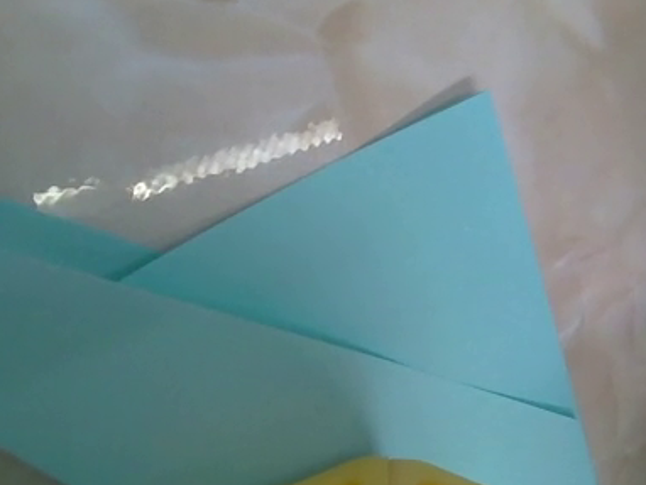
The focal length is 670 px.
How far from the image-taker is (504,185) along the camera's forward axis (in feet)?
0.336

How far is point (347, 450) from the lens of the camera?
0.299ft

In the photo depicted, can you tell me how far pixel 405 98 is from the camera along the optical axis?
0.301 feet

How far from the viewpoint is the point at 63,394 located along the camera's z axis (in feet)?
0.235

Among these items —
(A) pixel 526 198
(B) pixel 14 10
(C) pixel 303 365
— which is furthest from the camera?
(A) pixel 526 198

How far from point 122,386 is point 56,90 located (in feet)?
0.104

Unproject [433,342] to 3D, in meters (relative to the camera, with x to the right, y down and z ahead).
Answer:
(0.016, 0.015, 0.097)

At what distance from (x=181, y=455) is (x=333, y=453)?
0.070ft

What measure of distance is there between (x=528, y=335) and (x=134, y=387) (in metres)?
0.064

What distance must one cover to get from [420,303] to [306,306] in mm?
18

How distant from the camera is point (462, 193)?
9.8 centimetres

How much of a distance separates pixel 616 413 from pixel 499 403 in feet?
0.117

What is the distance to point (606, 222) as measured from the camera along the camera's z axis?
11.8 cm

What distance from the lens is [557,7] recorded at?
10.6cm

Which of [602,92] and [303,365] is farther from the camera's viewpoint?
[602,92]

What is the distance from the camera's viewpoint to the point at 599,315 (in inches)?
4.70

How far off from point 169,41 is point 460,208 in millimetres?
47

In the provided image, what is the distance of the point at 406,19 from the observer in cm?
9.1

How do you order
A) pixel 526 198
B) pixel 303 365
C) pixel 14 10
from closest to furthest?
pixel 14 10 < pixel 303 365 < pixel 526 198

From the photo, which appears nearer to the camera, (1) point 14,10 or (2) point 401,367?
(1) point 14,10

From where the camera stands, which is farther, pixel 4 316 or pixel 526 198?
pixel 526 198

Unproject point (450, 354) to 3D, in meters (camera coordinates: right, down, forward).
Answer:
(0.019, 0.017, 0.099)

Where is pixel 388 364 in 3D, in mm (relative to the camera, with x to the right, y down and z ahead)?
(9, 17, 93)
